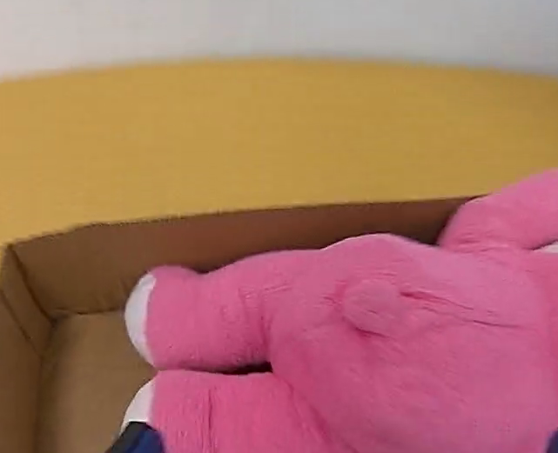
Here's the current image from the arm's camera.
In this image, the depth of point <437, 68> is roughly 66.6 centimeters.
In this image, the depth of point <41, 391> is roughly 28.9 centimeters.
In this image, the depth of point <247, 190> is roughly 44.8 centimeters.
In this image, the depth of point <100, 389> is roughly 29.4 centimeters.
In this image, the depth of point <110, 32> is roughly 67.2 centimeters.
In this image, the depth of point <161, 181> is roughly 45.3 centimeters.
